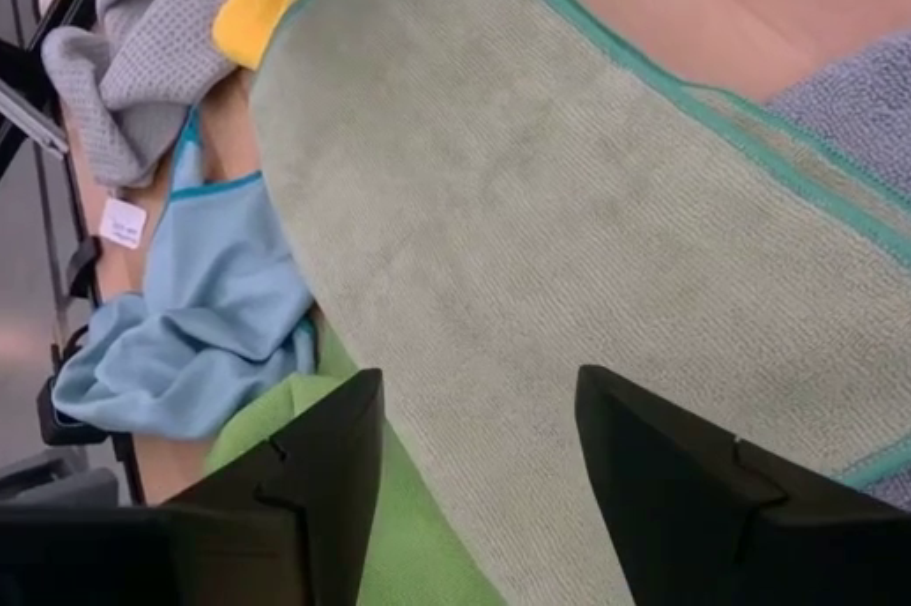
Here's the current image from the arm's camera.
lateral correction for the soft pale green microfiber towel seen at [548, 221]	right
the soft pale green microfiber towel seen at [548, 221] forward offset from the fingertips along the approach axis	13 centimeters
